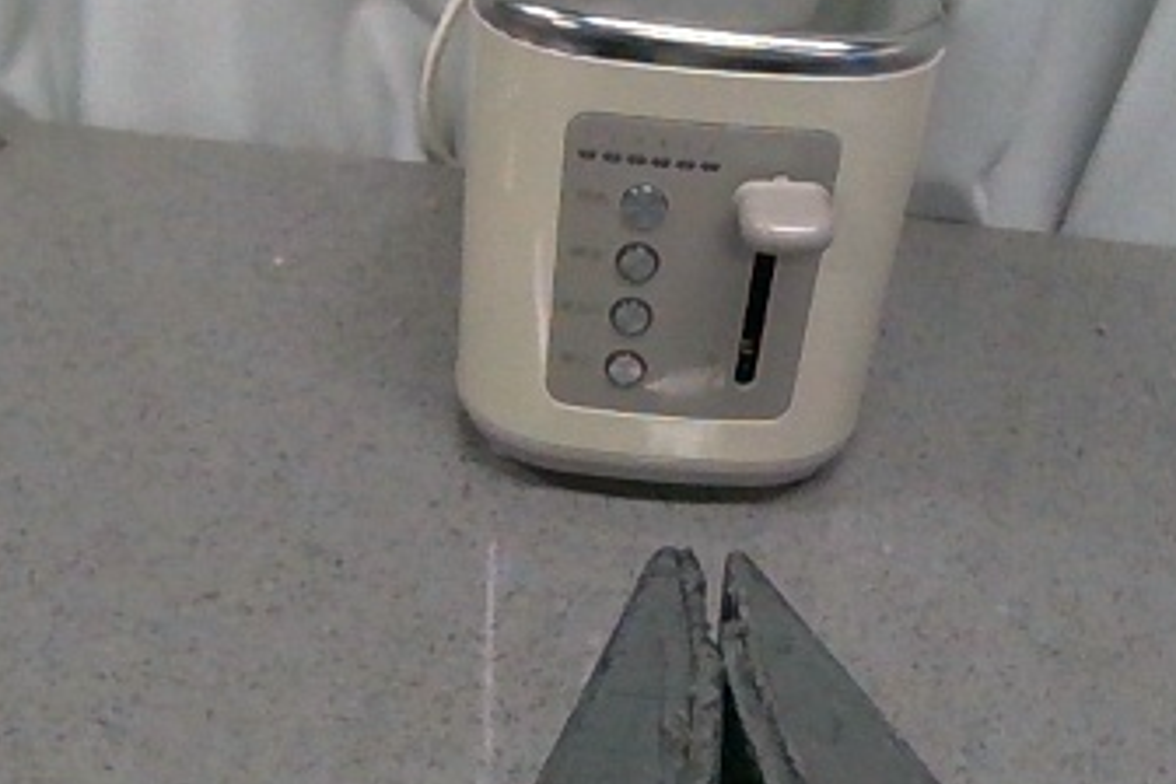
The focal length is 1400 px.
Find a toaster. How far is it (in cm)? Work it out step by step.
Pixel: (698, 22)
Opposite edges: (468, 135), (910, 179)
Apparent size = √((910 - 468)² + (179 - 135)²) = 444 px
Real size ≈ 14.1 cm
Distance from the camera = focal length × real size / apparent size = 1400 × 14.1 / 444 = 44.5 cm
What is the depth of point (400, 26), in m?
0.700
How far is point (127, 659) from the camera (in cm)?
43.1
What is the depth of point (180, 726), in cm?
40.9
